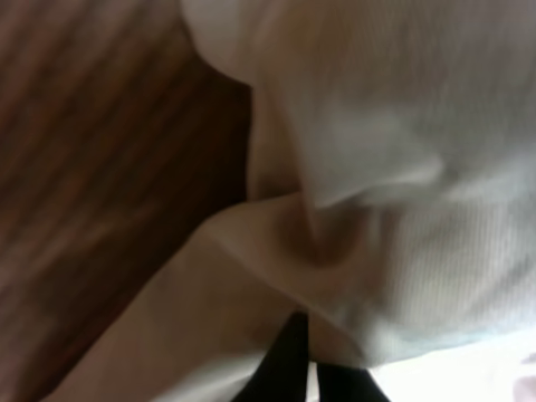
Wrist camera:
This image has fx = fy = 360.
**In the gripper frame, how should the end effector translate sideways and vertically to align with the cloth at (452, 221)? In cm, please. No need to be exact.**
right 4 cm, up 3 cm

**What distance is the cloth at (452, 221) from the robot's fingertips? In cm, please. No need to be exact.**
5 cm

